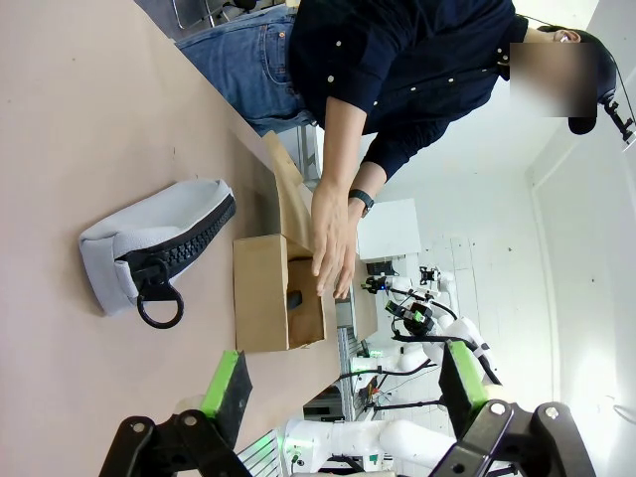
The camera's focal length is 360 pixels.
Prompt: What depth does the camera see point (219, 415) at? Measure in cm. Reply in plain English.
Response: In this image, the depth of point (219, 415) is roughly 10.2 cm.

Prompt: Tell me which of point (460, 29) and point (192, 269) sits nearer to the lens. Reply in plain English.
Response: Measured from the camera, the closer of point (460, 29) and point (192, 269) is point (192, 269).

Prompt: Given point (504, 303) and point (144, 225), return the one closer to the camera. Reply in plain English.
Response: Of point (504, 303) and point (144, 225), the camera is closer to point (144, 225).

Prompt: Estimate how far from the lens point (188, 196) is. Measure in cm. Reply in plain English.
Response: Seen from the camera, point (188, 196) lies at a depth of 37.4 cm.

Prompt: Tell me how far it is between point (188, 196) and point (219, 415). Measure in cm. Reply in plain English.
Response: From point (188, 196) to point (219, 415) it is 31.2 cm.

